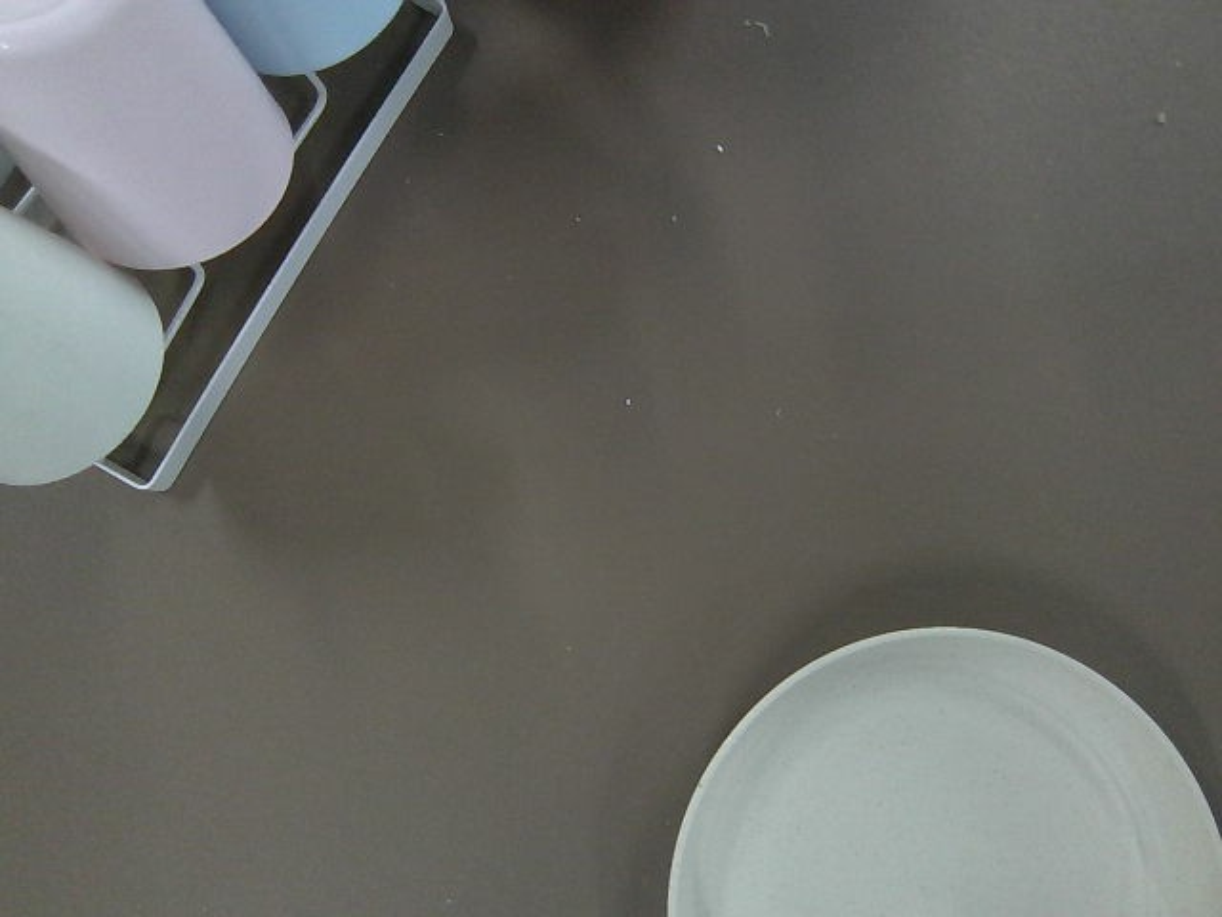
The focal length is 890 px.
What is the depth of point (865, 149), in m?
0.363
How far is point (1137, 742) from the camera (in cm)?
32.8
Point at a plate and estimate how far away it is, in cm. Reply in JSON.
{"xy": [944, 772], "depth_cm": 34.0}
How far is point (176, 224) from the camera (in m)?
0.264
